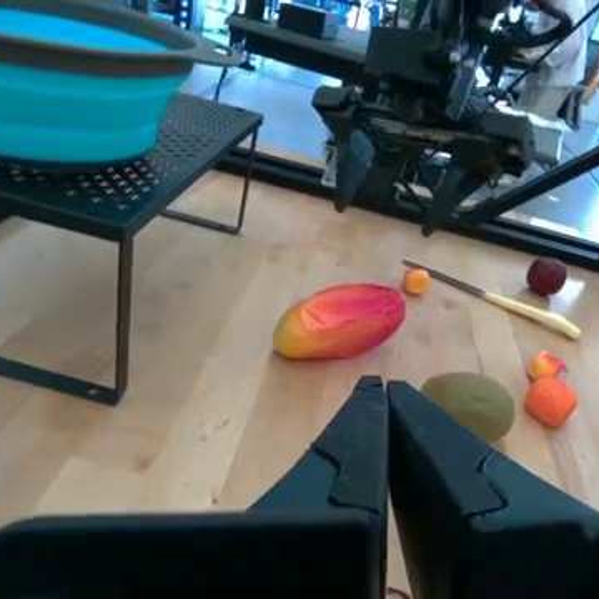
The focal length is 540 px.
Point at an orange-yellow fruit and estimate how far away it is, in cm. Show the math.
Pixel: (549, 396)
Endpoints: (534, 417), (567, 384)
Size in the image = √((567 - 534)² + (417 - 384)²) = 47 px
Real size ≈ 3.9 cm
Distance = focal length × real size / size in the image = 540 × 3.9 / 47 = 44.8 cm
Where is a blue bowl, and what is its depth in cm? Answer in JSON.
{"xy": [44, 80], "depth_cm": 27.1}
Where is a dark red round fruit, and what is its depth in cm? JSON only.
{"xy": [546, 275], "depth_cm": 65.9}
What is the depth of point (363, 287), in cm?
47.0
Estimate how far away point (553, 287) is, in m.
0.66
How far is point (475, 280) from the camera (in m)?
0.66
